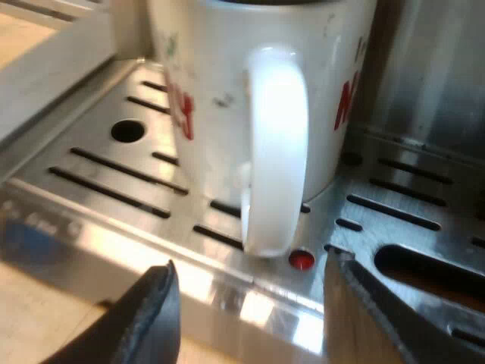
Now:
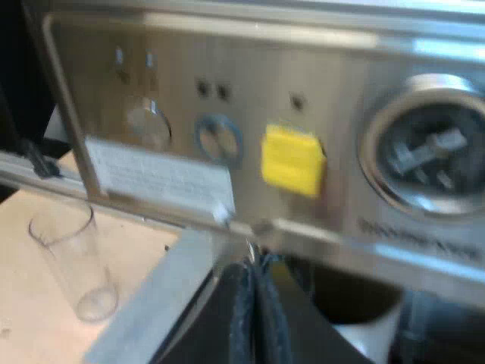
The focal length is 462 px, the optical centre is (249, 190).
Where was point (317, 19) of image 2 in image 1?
out of view
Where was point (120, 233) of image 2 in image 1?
[19, 38]
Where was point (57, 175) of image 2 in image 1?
out of view
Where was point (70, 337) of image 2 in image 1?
out of view
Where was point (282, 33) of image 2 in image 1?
out of view
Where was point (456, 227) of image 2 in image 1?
out of view
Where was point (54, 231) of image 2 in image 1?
out of view
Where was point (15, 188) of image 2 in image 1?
out of view
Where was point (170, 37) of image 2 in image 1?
out of view
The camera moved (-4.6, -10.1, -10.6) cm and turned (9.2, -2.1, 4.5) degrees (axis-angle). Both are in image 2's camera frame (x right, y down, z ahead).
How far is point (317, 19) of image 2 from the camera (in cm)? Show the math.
Same point in image 1: out of view, so can't triangulate
Estimated depth ≈ 13.9 cm
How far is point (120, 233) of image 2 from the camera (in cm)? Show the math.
Same point in image 1: (19, 38)
Lens distortion: small
Corrected for the turn = (19, 38) rotated by (-9.2, 2.1, -4.5) degrees = (40, 135)
Disparity in y = 135 - 233 = -98 px
Pixels from centre = 135 - 190 = -55 px
Depth = (focal length × move down - pixels from centre × move ahead) / disparity = (462 × (-10.1) - (-55) × (-10.6)) / (-98) = (-4666.2 - 583) / (-98) = -5249.2 / (-98) = 53.6 cm
